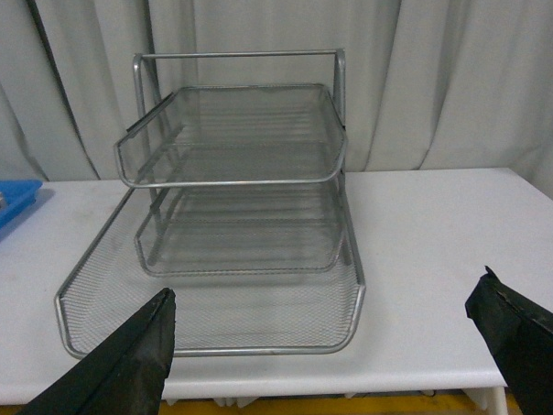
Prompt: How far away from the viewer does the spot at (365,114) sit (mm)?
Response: Approximately 699mm.

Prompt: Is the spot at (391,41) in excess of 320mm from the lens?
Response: yes

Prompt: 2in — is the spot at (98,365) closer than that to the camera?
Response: no

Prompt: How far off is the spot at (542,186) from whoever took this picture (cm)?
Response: About 71.1cm from the camera.

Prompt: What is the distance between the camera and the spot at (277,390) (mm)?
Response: It's roughly 360mm from the lens.

